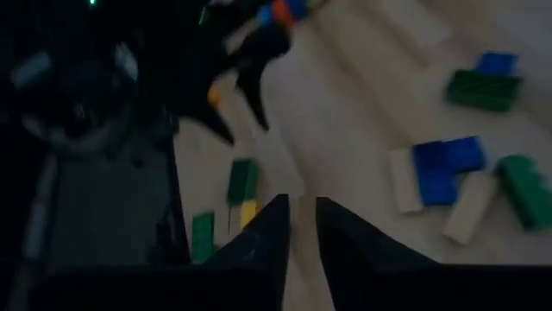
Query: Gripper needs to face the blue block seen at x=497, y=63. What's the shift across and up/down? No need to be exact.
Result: Roughly 23 cm to the right and 4 cm up.
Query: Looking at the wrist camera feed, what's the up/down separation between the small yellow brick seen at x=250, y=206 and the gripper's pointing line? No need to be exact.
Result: A correction of 13 cm down.
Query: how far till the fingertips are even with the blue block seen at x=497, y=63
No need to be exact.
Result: About 23 cm.
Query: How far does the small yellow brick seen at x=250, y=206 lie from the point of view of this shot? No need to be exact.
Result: It's 36 cm away.
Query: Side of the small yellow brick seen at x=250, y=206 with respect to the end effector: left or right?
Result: Left, judging by the image.
